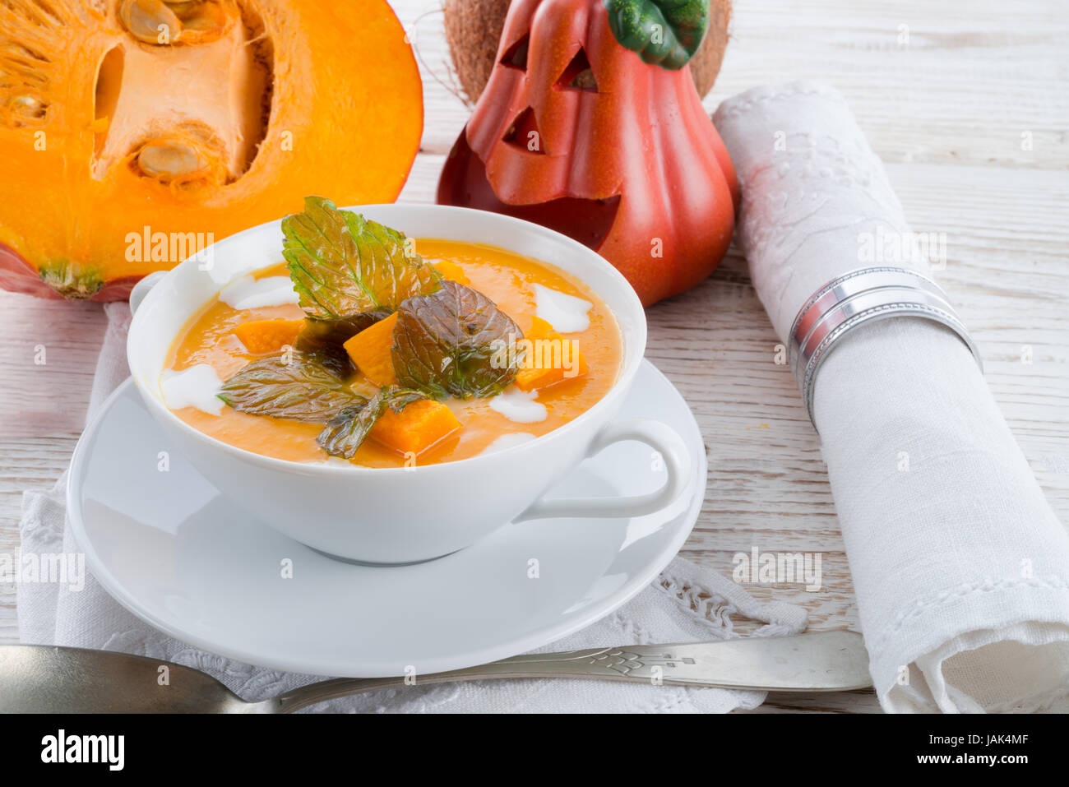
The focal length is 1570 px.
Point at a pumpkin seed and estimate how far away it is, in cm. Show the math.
Pixel: (170, 159)
Opposite edges: (137, 159), (206, 160)
Apparent span = sqrt((206 - 137)^2 + (160 - 159)^2) = 69 px
Real span: about 2.2 cm
Depth = focal length * real span / apparent span = 1570 * 2.2 / 69 = 50.1 cm
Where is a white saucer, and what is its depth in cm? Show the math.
Pixel: (349, 601)
Opposite edges: (89, 558), (670, 558)
Apparent span = 670 - 89 = 581 px
Real span: about 14.4 cm
Depth = focal length * real span / apparent span = 1570 * 14.4 / 581 = 38.9 cm
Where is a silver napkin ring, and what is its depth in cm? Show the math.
Pixel: (864, 309)
Opposite edges: (791, 344), (939, 288)
Apparent span = sqrt((939 - 791)^2 + (344 - 288)^2) = 158 px
Real span: about 4.7 cm
Depth = focal length * real span / apparent span = 1570 * 4.7 / 158 = 46.7 cm
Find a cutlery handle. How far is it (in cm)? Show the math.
Pixel: (655, 669)
Opposite edges: (279, 700), (865, 657)
Apparent span = sqrt((865 - 279)^2 + (700 - 657)^2) = 588 px
Real span: about 14.4 cm
Depth = focal length * real span / apparent span = 1570 * 14.4 / 588 = 38.4 cm
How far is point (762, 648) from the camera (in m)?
0.388
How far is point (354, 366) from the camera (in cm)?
41.0
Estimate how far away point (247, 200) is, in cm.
50.2
